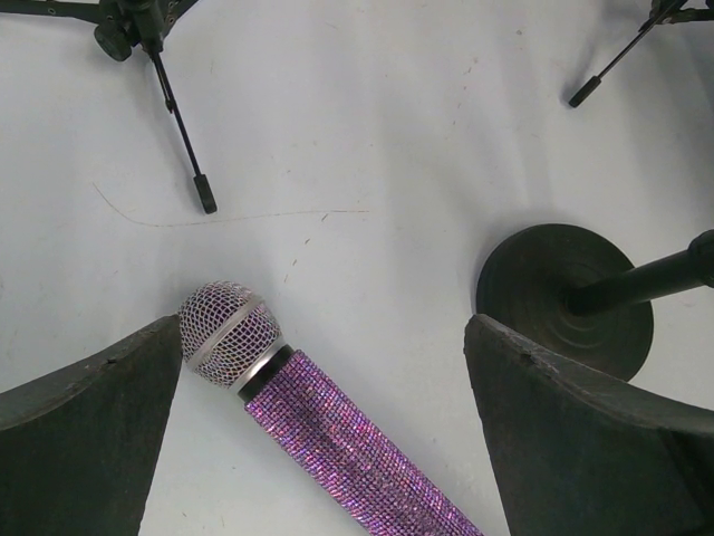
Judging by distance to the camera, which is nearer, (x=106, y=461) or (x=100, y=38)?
(x=106, y=461)

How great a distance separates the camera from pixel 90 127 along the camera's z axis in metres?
0.283

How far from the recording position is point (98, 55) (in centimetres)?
29.8

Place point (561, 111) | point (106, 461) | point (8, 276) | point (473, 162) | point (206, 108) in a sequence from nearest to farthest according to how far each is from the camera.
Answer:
point (106, 461) < point (8, 276) < point (206, 108) < point (473, 162) < point (561, 111)

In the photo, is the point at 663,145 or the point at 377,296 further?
the point at 663,145

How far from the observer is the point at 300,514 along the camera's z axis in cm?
24.8

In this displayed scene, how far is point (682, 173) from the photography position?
356 millimetres

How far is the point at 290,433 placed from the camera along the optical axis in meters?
0.223

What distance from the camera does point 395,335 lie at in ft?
0.931

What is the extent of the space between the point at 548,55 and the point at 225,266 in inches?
11.17

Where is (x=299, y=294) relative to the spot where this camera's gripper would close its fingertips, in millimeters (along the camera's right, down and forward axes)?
(-23, -4, 131)

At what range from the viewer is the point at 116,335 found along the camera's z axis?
0.834ft

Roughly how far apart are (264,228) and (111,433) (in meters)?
0.198

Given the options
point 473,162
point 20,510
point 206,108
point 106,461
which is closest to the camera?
point 20,510

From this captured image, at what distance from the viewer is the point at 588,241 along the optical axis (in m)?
0.310

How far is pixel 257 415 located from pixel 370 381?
7.3cm

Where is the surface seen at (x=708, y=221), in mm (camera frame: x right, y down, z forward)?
(246, -32, 348)

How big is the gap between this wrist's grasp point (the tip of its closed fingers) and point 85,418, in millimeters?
74

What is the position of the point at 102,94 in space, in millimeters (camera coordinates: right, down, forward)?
(-160, -109, 291)

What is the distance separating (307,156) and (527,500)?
0.243 meters

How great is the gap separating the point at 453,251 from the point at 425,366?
2.93 inches

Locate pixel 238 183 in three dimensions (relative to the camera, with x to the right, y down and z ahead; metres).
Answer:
(-0.073, -0.052, 0.291)

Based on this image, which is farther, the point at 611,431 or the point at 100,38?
the point at 100,38

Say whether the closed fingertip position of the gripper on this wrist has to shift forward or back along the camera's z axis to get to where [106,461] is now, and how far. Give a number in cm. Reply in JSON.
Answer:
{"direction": "back", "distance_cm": 5.3}

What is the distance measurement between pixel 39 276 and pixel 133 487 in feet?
0.645

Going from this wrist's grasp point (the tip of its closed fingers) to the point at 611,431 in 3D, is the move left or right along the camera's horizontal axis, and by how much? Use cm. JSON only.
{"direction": "right", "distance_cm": 5.0}

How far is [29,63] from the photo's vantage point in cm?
28.7
